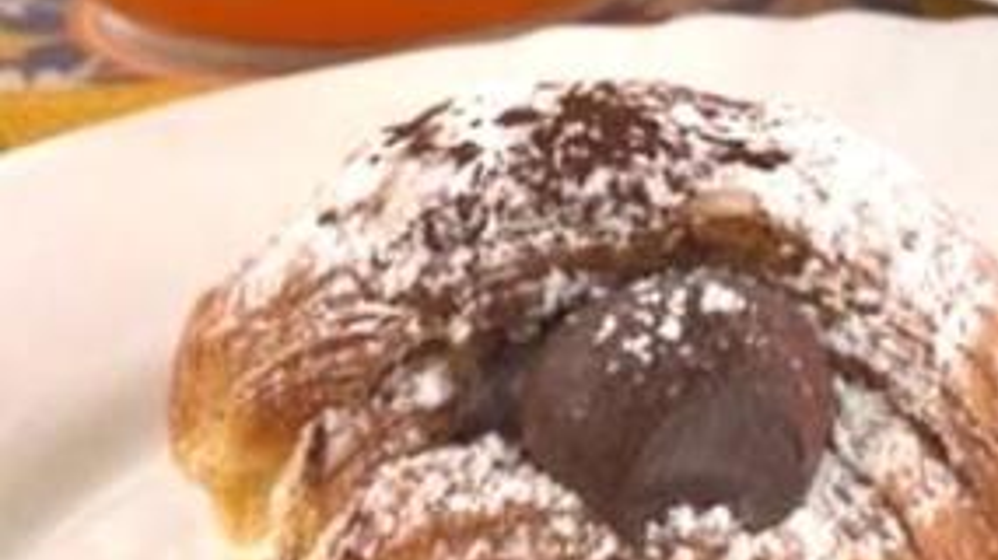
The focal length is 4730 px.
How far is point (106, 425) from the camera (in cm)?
66.2
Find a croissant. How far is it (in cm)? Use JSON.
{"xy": [611, 502], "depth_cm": 58.5}
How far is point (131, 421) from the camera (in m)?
0.665
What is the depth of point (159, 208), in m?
0.708
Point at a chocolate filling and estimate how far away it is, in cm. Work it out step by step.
Position in the image: (670, 400)
Edge pixels: (460, 407), (831, 397)
Size in the image = √((831 − 460)² + (407 − 397)²) = 371 px
Actual size ≈ 4.6 cm
Depth = focal length × actual size / size in the image = 4730 × 4.6 / 371 = 58.6 cm
